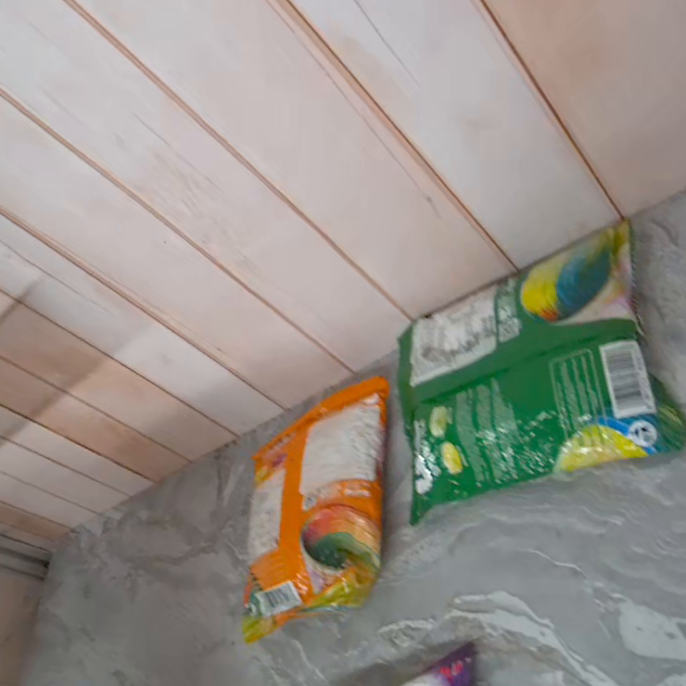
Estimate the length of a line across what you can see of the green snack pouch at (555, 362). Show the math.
Actual size: about 14.6 cm
Edges: (402, 407), (640, 338)
Size in pixels = sqrt((640 - 402)^2 + (407 - 338)^2) = 248 px
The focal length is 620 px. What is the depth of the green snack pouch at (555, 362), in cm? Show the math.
Distance from the camera = focal length * actual size / size in pixels = 620 * 14.6 / 248 = 36.5 cm
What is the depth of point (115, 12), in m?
0.31
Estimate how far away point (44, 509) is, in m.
0.79
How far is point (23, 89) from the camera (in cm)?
34.8
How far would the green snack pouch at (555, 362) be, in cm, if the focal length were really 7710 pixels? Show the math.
Distance from the camera = focal length * actual size / size in pixels = 7710 * 14.6 / 248 = 453.9 cm
